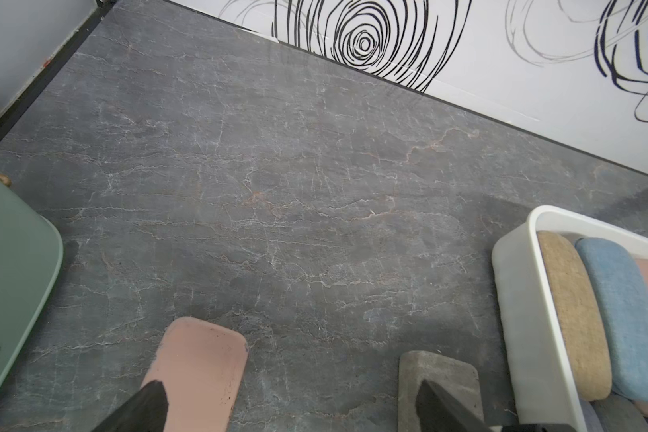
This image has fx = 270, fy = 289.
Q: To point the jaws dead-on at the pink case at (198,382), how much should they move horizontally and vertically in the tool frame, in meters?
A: left 0.072m, then down 0.094m
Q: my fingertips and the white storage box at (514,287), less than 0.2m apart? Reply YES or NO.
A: NO
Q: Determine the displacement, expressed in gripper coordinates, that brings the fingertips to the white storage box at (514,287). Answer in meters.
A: right 0.251m, then down 0.094m, then forward 0.185m
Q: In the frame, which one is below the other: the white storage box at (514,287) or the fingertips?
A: the fingertips
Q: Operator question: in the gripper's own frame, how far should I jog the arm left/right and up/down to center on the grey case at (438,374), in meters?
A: right 0.139m, then down 0.136m
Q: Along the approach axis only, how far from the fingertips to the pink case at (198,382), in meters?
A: about 0.073m
